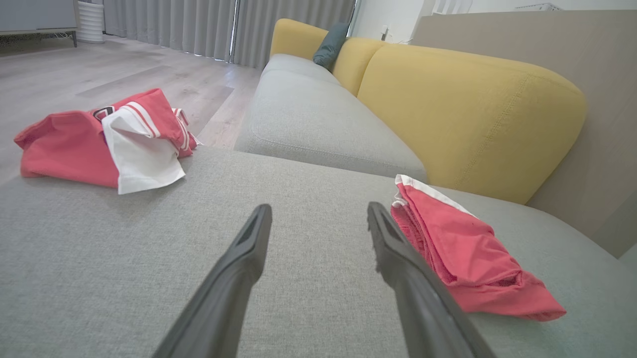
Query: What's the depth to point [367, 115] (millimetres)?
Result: 984 millimetres, roughly.
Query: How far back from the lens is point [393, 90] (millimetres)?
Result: 1104 millimetres.
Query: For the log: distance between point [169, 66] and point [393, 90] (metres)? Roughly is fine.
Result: approx 2.25 metres
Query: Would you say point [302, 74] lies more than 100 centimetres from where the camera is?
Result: Yep.
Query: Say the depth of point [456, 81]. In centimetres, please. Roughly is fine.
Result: Close to 74 centimetres.
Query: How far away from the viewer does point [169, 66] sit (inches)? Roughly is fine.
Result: 90 inches from the camera.
